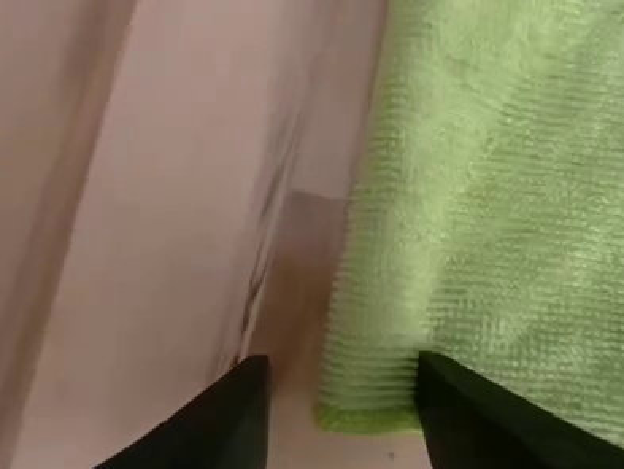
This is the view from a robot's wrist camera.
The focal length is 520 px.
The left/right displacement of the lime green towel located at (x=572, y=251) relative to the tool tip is 4 cm right.
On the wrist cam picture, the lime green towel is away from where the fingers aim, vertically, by 3 cm up.
